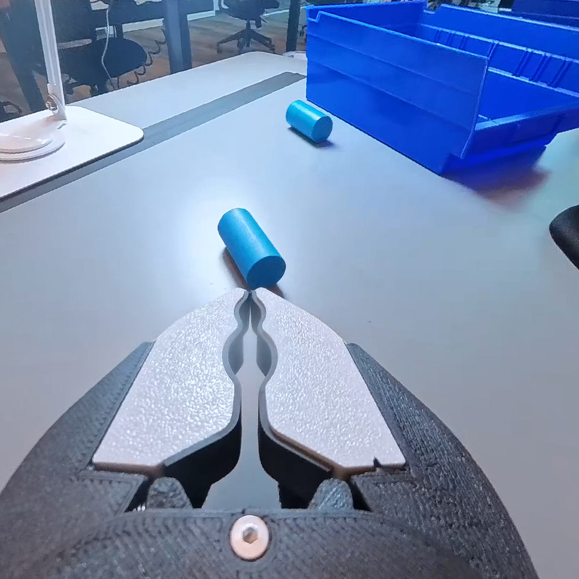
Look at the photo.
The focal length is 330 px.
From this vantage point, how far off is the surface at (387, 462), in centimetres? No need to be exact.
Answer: 7 cm
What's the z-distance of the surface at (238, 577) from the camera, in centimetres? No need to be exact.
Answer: 4 cm
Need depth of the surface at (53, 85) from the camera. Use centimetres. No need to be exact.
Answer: 37 cm
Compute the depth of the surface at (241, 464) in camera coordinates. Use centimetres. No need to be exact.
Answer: 15 cm
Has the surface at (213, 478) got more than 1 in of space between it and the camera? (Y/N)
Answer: Y
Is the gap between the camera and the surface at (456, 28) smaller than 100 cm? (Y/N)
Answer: Y
